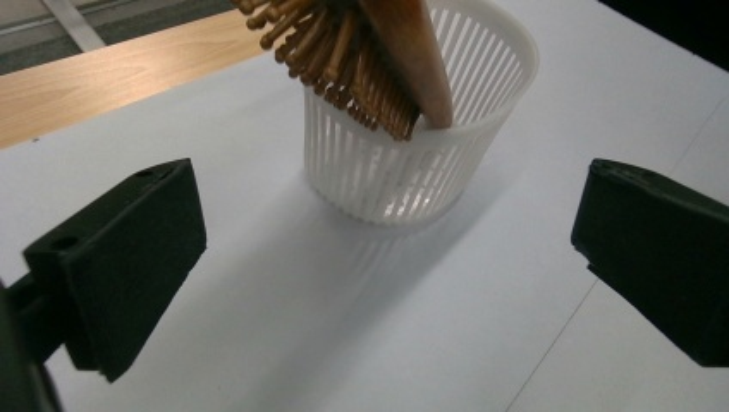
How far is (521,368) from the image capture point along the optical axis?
202 millimetres

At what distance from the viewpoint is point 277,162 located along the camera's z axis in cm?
25.4

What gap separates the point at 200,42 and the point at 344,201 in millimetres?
227

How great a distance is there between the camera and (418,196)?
21.5 centimetres

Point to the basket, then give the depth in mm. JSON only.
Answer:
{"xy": [404, 172], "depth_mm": 192}

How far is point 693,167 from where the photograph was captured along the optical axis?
321 mm

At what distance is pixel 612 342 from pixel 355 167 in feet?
0.603

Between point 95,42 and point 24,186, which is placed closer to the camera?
point 24,186

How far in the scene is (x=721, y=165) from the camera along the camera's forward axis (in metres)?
0.329

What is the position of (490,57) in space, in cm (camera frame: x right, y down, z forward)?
(8.0, -9.5, 23.6)

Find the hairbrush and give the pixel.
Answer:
(361,60)

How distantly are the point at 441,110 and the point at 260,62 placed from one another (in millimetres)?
215

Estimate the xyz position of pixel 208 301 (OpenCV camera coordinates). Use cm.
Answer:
(-8.2, 5.0, 19.6)

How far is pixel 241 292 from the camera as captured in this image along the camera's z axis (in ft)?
0.659

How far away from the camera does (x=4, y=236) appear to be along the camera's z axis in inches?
7.76

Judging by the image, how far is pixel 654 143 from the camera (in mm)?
331

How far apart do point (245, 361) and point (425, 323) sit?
0.097 m

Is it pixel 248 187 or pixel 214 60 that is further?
pixel 214 60

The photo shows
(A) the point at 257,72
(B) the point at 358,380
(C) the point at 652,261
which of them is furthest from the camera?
(A) the point at 257,72
